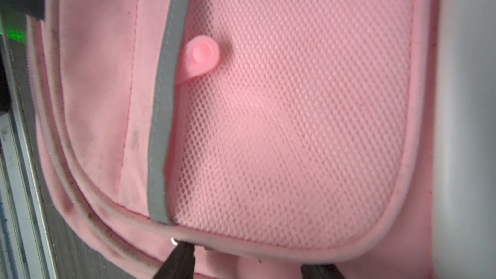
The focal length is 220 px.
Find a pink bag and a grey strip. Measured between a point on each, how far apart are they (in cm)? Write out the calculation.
Pink bag: at (238, 141), depth ~ 8.3 cm
Grey strip: at (164, 83), depth ~ 8.3 cm
Offset across the image ~ 3.5 cm
Depth offset = 8.3 - 8.3 = 0.0 cm
Distance = sqrt(offset across the image**2 + depth offset**2) = sqrt(3.5**2 + 0.0**2) = 3.5 cm
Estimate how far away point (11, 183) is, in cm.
26.2
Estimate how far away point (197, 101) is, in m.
0.084
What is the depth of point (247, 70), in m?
0.079
